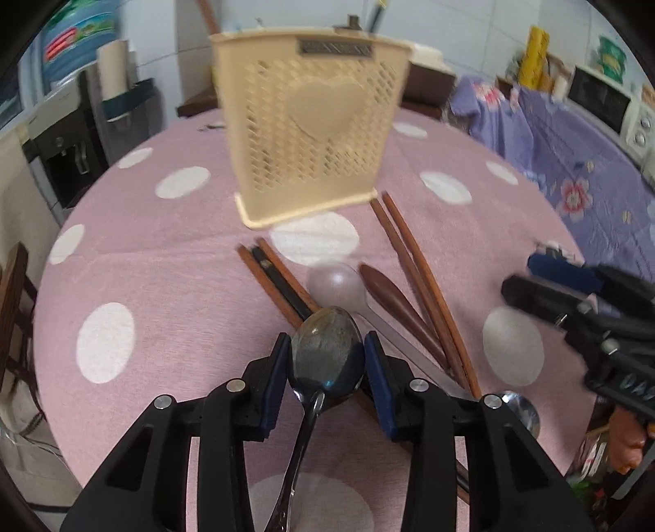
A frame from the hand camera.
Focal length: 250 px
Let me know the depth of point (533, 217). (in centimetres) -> Somewhere near 26.3 cm.
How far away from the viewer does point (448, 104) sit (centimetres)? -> Estimated at 56.0 cm.
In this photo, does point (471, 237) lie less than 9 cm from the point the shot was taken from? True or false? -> False.
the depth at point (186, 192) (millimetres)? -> Around 232 mm.
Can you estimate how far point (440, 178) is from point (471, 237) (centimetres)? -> Estimated: 10.8 cm.
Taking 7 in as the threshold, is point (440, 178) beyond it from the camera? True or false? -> True.
